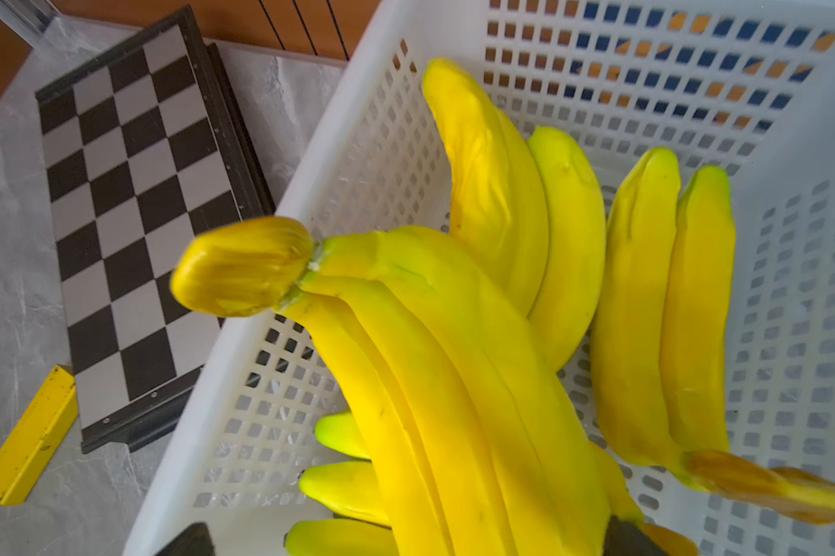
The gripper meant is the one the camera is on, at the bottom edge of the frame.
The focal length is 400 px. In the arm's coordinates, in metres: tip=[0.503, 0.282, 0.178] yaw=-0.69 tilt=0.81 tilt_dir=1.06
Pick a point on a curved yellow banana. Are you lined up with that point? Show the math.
Curved yellow banana: at (424, 372)
Going straight down, the gripper lands at: (437, 519)
Error right in the image: about -0.002 m
Error up in the image: about 0.045 m
Image right, in the arm's axes = (cos(yaw), sin(yaw)) = (cos(-0.69), sin(-0.69)) = (0.771, -0.637)
Image up, in the arm's axes = (-sin(yaw), cos(yaw)) = (0.637, 0.771)
Move = error right * image right + error up * image up = -0.002 * (0.771, -0.637) + 0.045 * (0.637, 0.771) = (0.027, 0.036) m
Goal = tip + move = (0.503, 0.282) + (0.027, 0.036) = (0.530, 0.318) m
Distance to move = sqrt(0.027^2 + 0.036^2) = 0.045 m
Lined up (within 0.02 m)? 0.045 >= 0.02, so no
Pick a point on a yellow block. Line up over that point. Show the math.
Yellow block: at (25, 453)
Going straight down, the gripper lands at: (437, 519)
Error right in the image: about -0.311 m
Error up in the image: about 0.021 m
Image right, in the arm's axes = (cos(yaw), sin(yaw)) = (cos(-0.69), sin(-0.69)) = (0.771, -0.637)
Image up, in the arm's axes = (-sin(yaw), cos(yaw)) = (0.637, 0.771)
Move = error right * image right + error up * image up = -0.311 * (0.771, -0.637) + 0.021 * (0.637, 0.771) = (-0.226, 0.214) m
Goal = tip + move = (0.503, 0.282) + (-0.226, 0.214) = (0.277, 0.496) m
Distance to move = sqrt((-0.226)^2 + 0.214^2) = 0.311 m
Lined up to begin with (within 0.02 m)? 0.311 >= 0.02, so no
